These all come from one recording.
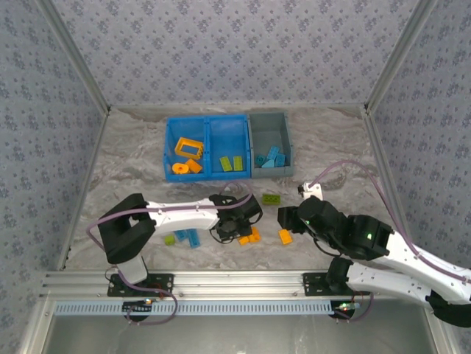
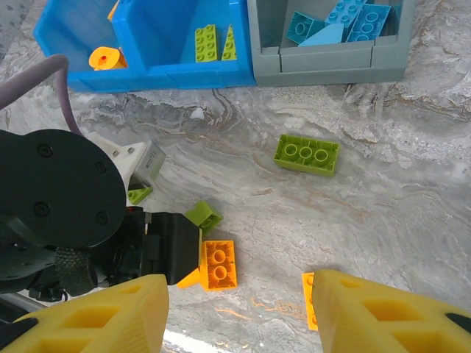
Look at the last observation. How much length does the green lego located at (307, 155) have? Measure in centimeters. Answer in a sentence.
The estimate for the length of the green lego located at (307, 155) is 6 cm.

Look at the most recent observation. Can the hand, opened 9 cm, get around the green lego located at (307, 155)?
yes

